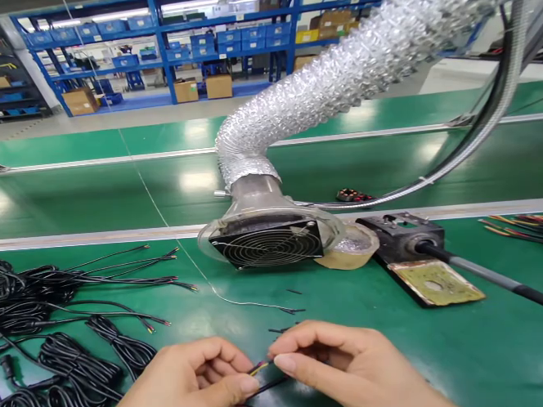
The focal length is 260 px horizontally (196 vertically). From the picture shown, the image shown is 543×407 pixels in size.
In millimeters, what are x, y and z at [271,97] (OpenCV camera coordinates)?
(-3, -167, 324)

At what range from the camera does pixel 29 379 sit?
0.745 ft

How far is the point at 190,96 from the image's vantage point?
13.235ft

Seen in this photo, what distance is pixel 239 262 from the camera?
0.348 m

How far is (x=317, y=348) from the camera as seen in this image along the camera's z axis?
255 mm

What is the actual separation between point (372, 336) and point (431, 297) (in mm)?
184

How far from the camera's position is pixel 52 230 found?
28.54 inches

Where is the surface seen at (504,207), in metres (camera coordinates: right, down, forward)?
(0.387, 0.010, 0.585)

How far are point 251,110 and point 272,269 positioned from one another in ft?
0.978

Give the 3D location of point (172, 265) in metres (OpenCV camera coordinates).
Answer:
(-0.154, 0.130, 0.378)

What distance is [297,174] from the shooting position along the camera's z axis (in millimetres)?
732

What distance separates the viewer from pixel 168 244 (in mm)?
429

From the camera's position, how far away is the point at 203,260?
40.8 cm

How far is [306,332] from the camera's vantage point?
22.2 centimetres
